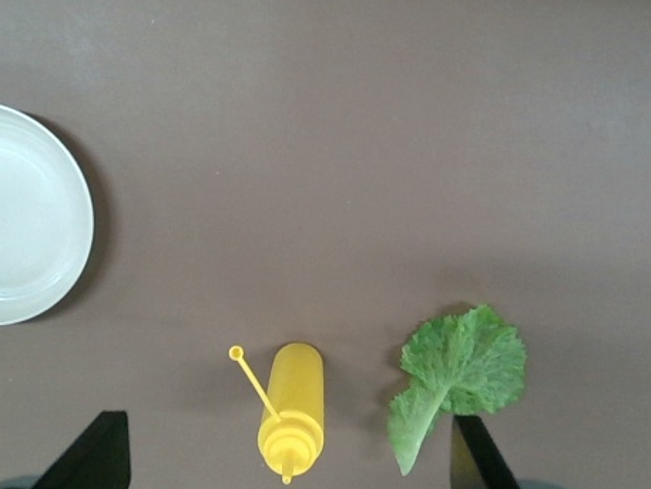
[request] If the photo is revealed on screen with an upward wipe, which of the yellow squeeze bottle near 291,434 or the leaf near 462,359 shows up first?
A. the leaf B. the yellow squeeze bottle
[reply] B.
[request] Which way should the camera pan to bring the leaf to the middle of the frame: right or left?
A. left B. right
[reply] B.
[request] After turning the printed photo 360 degrees, which side of the yellow squeeze bottle near 291,434 is the leaf on, left or right?
A. right B. left
[reply] A.
